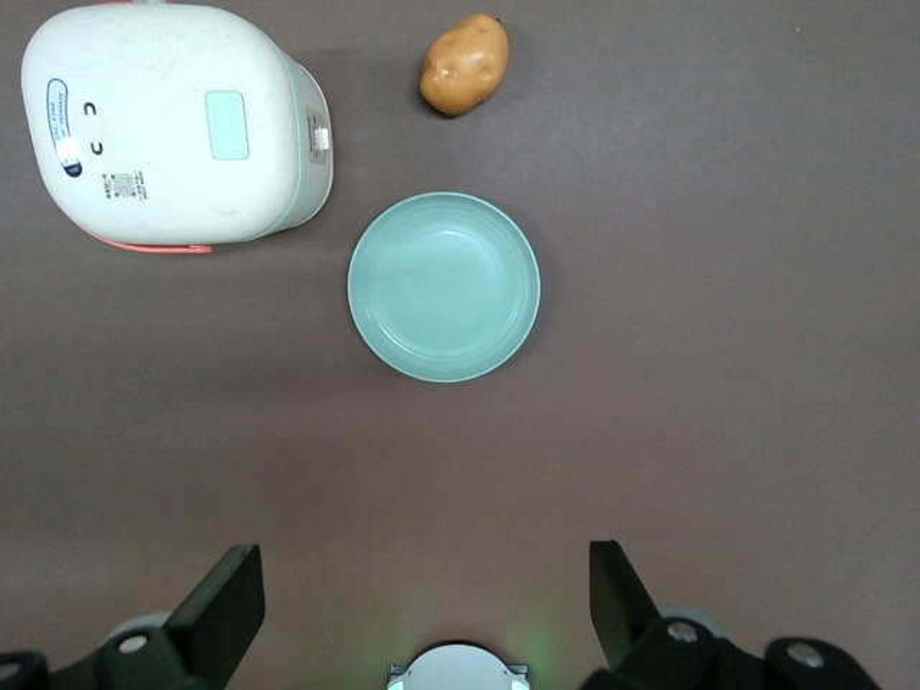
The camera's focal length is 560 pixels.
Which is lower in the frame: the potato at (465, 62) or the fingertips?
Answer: The fingertips.
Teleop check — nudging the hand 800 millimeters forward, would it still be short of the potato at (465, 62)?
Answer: No.
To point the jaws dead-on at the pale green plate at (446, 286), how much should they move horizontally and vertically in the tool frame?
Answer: Left by 14 millimeters and up by 60 millimeters.
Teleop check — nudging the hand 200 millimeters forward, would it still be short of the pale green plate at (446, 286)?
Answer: Yes.
